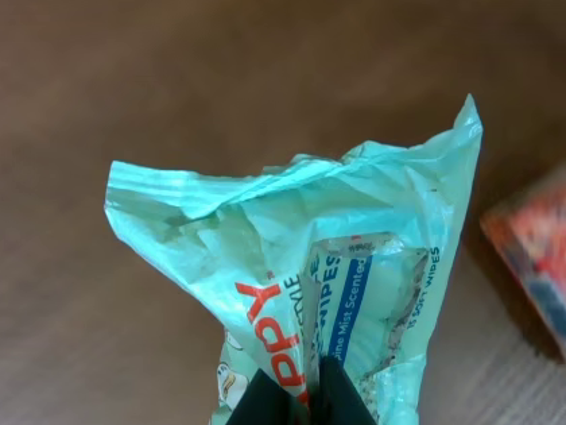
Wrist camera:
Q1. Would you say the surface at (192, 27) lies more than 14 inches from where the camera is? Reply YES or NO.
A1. NO

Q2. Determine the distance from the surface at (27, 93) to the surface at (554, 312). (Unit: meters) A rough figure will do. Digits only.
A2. 0.22

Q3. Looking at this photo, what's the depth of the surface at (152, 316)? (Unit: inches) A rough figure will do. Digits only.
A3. 6

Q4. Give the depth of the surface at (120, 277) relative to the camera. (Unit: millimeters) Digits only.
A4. 159

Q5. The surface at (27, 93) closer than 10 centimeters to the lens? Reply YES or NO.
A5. NO

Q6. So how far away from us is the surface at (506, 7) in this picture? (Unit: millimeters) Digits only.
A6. 201

